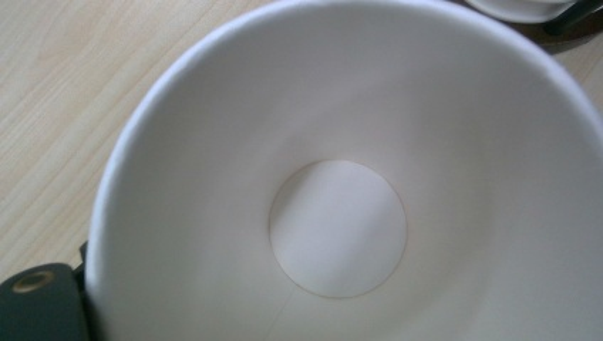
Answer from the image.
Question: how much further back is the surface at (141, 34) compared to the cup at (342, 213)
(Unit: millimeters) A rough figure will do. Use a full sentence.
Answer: Taking the cup at (342, 213) as the reference, the surface at (141, 34) is farther away by 41 mm.

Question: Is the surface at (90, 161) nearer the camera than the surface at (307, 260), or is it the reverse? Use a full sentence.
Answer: Of the surface at (90, 161) and the surface at (307, 260), the one in front from the camera's view is the surface at (307, 260).

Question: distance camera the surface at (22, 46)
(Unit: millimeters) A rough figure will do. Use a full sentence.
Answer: The surface at (22, 46) sits 162 mm from the camera.

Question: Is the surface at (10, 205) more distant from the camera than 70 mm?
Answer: Yes.

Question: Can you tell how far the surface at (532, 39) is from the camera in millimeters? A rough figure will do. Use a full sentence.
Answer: From the lens, the surface at (532, 39) is about 136 mm away.

